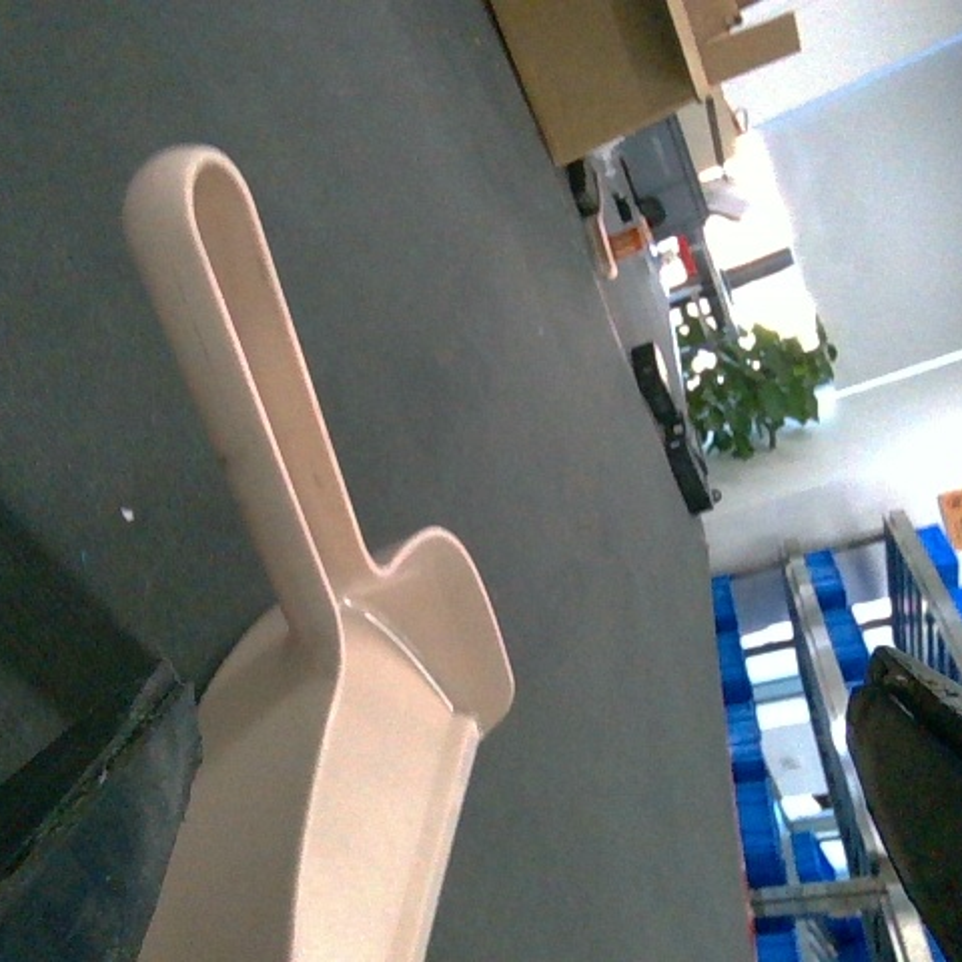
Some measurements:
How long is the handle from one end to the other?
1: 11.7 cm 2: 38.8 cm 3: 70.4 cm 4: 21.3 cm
1
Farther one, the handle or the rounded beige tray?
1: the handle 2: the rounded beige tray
2
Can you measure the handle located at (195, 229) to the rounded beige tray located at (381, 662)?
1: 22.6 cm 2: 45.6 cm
1
